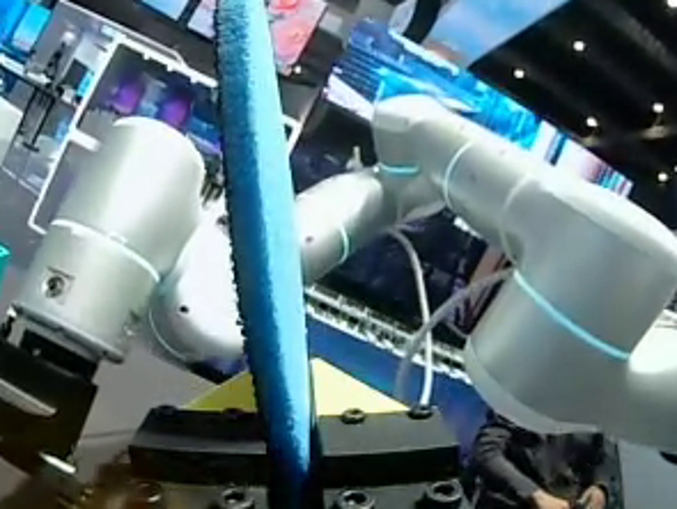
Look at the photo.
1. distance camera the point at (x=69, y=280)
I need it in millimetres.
about 296 mm
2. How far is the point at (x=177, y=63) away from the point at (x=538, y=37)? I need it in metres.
about 4.522 m
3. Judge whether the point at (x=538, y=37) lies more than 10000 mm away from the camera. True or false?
false
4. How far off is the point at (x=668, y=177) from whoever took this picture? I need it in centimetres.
about 595.7 cm
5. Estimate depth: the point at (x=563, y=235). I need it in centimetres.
about 32.0 cm
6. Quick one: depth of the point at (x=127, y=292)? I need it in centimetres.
about 32.2 cm
